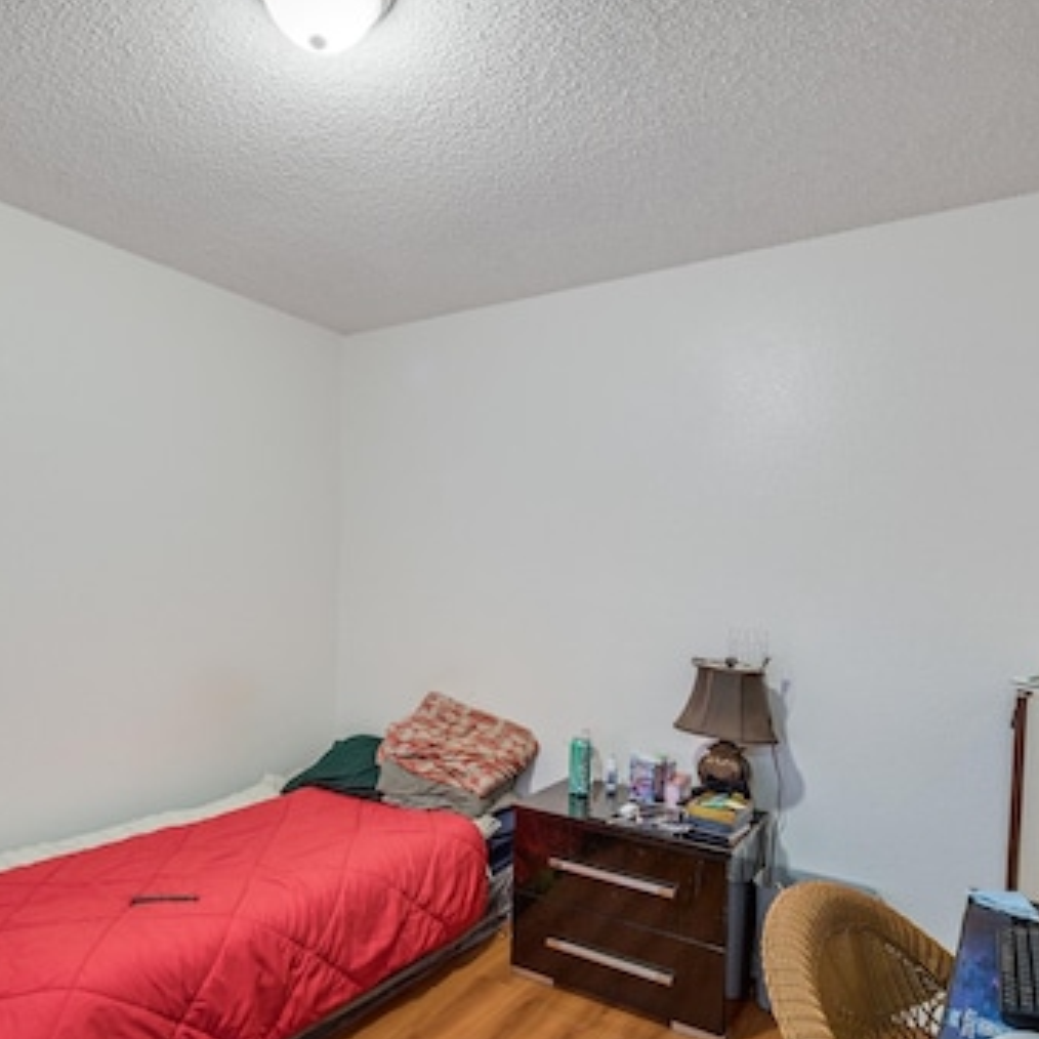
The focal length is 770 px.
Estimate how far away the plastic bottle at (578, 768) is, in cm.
281.6
